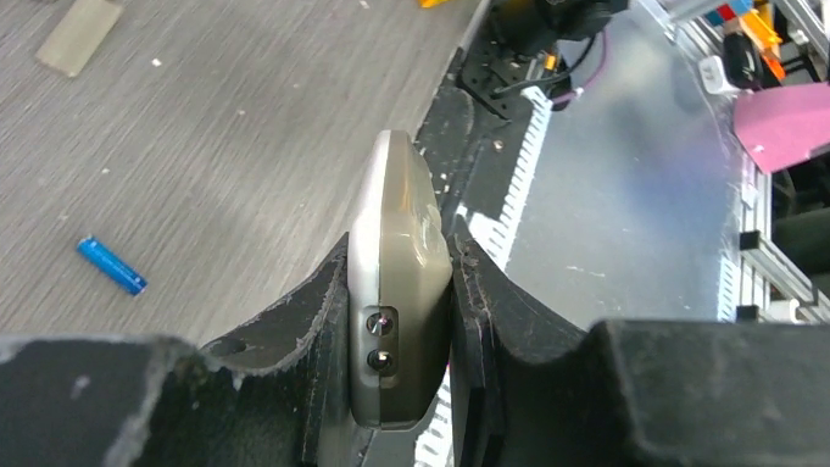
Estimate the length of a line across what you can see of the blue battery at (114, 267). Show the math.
Real size ≈ 4.2 cm
Endpoints: (81, 241), (143, 289)
Size in the image = sqrt((143 - 81)^2 + (289 - 241)^2) = 78 px
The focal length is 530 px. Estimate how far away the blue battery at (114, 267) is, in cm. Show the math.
Depth = focal length * real size / size in the image = 530 * 4.2 / 78 = 28.5 cm
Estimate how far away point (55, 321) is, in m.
0.281
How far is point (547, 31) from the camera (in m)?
0.502
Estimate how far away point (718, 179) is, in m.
0.754
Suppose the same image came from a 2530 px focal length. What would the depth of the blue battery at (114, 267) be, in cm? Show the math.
Depth = focal length * real size / size in the image = 2530 * 4.2 / 78 = 136.2 cm
